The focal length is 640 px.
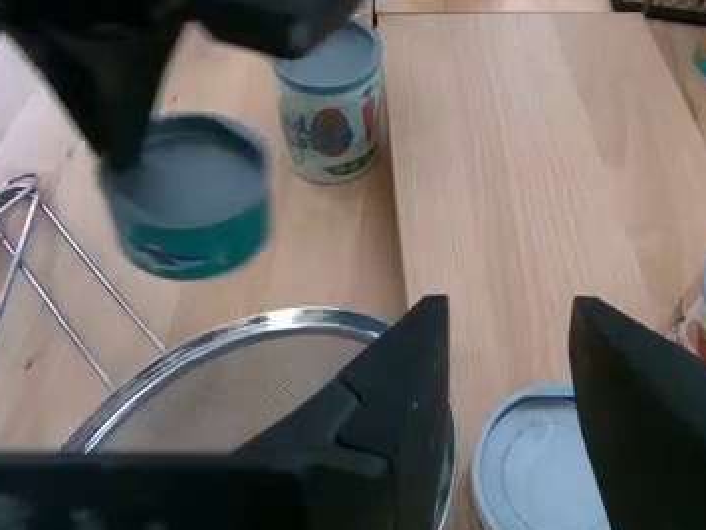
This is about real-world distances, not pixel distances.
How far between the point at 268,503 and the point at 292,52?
0.160m

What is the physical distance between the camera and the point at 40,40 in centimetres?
22.1

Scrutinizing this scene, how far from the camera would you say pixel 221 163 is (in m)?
0.272

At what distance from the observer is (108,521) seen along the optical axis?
0.124ft

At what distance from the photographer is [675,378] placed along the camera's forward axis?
0.232 feet

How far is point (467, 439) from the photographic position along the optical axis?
0.287 m

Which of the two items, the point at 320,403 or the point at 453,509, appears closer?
the point at 320,403

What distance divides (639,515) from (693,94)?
0.475 meters

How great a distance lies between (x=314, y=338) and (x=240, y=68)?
0.816 feet

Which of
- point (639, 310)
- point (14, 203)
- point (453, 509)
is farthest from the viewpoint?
point (14, 203)

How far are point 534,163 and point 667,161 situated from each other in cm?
8.3

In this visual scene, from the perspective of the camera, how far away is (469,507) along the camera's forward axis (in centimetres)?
24.2

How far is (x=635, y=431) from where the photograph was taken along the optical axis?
7.5 cm

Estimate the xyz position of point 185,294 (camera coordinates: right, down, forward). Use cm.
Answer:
(-9.1, 1.6, 37.9)

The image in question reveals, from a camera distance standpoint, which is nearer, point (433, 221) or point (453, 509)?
point (453, 509)

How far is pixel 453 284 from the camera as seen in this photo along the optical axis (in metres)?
0.327

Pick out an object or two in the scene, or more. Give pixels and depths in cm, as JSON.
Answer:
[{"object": "shelf", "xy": [609, 149], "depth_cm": 37.2}, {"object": "teal can", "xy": [191, 195], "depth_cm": 26.1}]

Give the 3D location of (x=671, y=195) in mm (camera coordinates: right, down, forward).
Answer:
(185, -40, 351)
